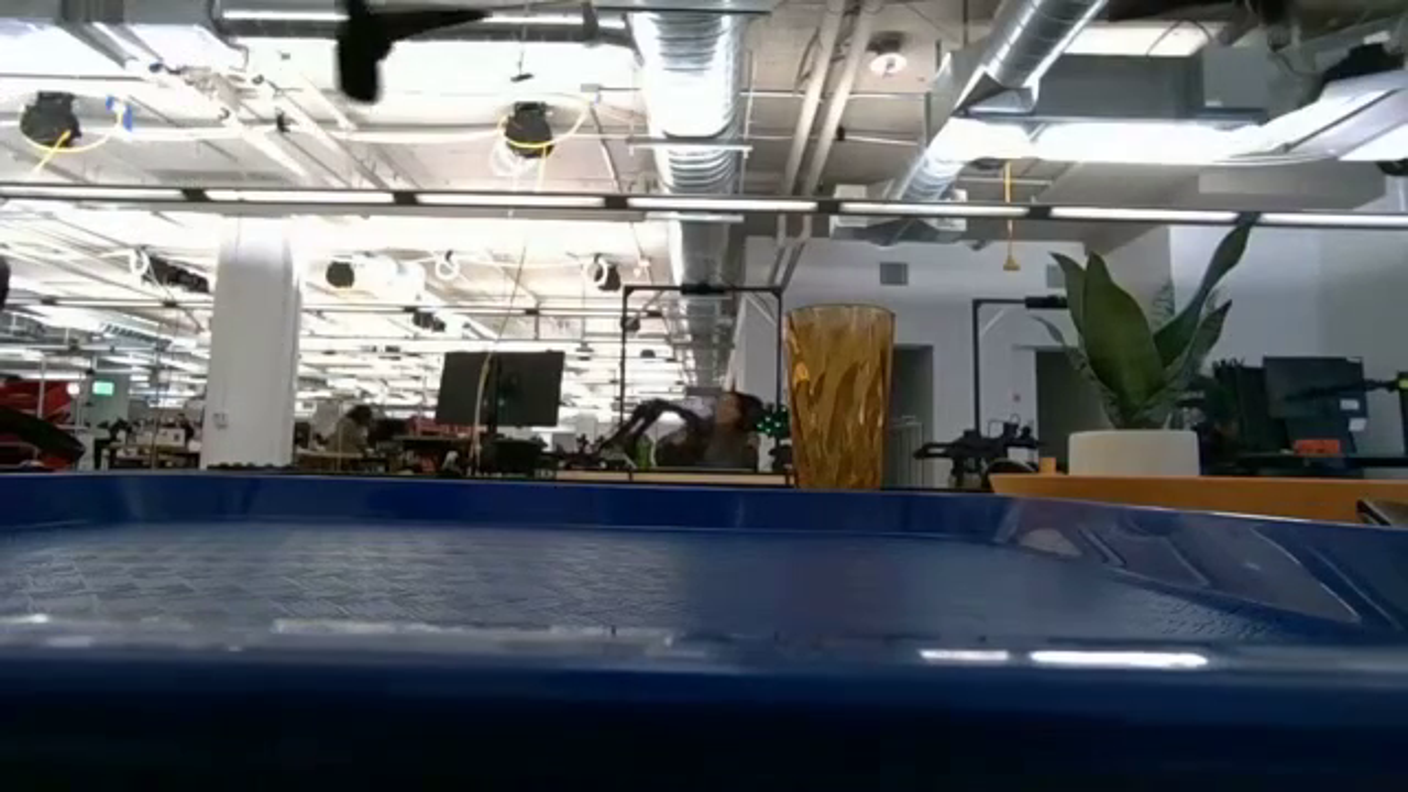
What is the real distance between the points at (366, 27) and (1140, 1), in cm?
52.6
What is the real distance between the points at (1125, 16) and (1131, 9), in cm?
0.5
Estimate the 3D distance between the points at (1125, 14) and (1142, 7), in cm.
1.1
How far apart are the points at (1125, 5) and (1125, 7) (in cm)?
0.2
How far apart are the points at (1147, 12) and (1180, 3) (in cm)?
1.9
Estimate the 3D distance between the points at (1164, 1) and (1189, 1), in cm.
1.5
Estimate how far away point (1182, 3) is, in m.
0.488
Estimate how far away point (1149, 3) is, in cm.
49.4
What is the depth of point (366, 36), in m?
0.472
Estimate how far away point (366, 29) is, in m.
0.470
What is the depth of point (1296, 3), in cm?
48.2
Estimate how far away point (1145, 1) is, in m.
0.497
